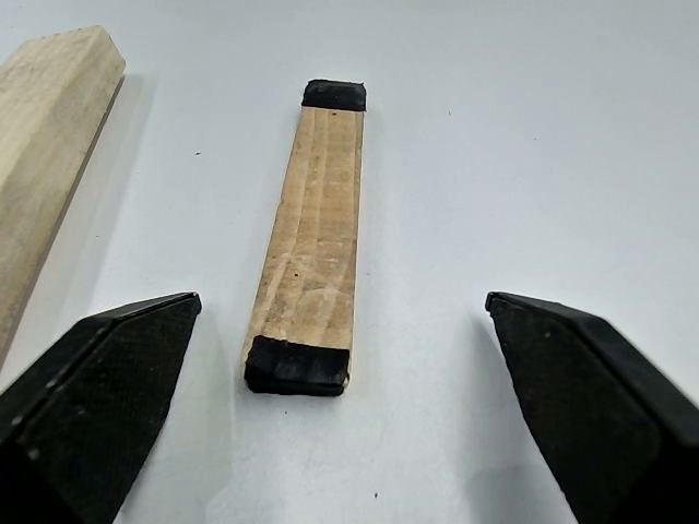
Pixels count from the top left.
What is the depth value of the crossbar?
4.2 inches
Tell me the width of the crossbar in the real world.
1.1 inches
